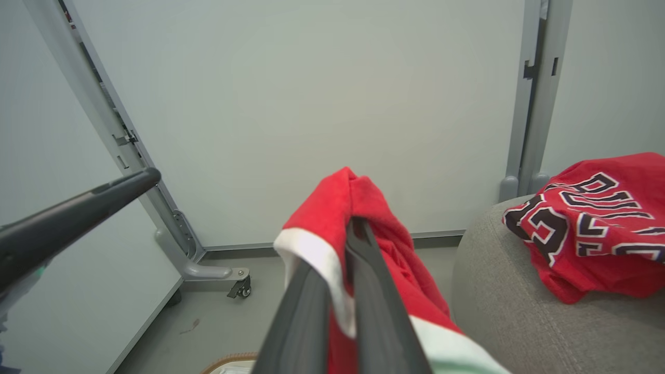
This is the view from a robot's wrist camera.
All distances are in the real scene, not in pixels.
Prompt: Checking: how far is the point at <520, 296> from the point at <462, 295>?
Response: 13.9 cm.

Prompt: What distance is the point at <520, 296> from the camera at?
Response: 26.7 cm.

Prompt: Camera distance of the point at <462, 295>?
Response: 39.5 cm.

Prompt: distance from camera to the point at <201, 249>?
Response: 86.6 cm.

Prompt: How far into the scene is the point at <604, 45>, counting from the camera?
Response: 46.0 cm.

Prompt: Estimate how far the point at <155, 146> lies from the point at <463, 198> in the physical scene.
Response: 84.9 cm.

